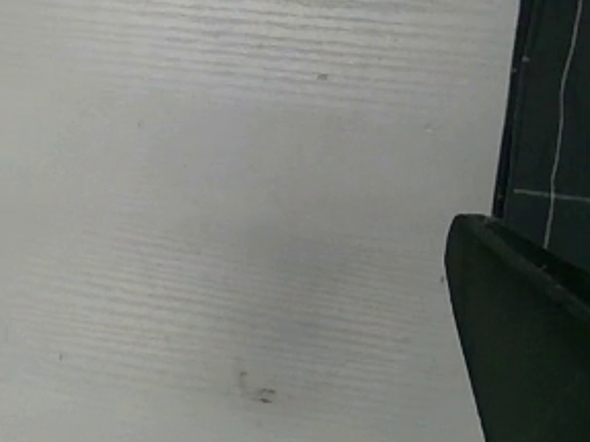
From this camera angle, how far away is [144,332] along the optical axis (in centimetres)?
33.0

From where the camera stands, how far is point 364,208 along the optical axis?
0.32 meters

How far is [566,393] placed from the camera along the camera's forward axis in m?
0.10

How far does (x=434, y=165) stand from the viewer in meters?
0.32

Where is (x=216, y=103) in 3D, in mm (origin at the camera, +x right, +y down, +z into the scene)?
(-31, -47, 315)

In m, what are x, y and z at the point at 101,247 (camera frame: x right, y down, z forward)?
(-0.079, 0.011, 0.325)

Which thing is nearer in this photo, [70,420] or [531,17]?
[531,17]

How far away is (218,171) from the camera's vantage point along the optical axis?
0.32 meters

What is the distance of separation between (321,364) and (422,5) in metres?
0.15

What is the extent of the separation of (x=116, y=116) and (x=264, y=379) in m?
0.12

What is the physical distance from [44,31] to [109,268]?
0.10 m

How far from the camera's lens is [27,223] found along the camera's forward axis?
0.32m

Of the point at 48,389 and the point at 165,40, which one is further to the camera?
the point at 48,389

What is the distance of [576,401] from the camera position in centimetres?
9.8

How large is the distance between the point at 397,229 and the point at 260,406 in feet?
0.30

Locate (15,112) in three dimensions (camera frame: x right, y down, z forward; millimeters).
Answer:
(-113, -44, 316)

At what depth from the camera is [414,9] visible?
30.8cm

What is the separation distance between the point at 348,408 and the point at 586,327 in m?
0.25

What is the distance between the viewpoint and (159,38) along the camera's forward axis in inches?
12.24

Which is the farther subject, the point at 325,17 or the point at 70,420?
the point at 70,420

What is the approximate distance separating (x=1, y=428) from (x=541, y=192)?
0.784 ft
